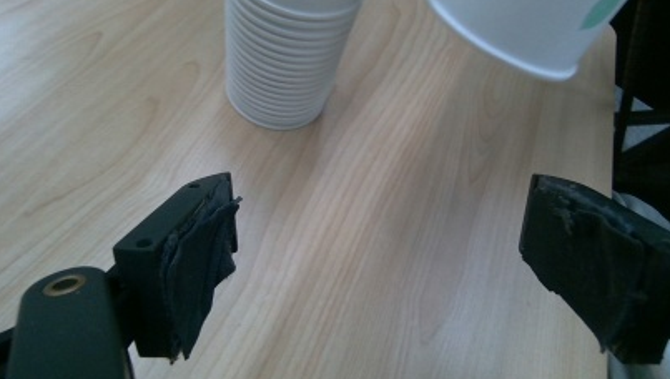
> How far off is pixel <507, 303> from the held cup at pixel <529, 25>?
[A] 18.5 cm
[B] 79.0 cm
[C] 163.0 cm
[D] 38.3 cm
A
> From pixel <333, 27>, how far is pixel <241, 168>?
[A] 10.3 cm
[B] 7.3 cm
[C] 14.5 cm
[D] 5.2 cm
A
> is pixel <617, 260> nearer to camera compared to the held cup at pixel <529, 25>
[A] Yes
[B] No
A
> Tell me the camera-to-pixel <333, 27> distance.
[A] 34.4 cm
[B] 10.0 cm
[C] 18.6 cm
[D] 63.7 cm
C
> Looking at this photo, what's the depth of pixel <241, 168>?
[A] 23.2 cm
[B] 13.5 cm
A
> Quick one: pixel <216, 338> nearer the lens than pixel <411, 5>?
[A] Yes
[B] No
A
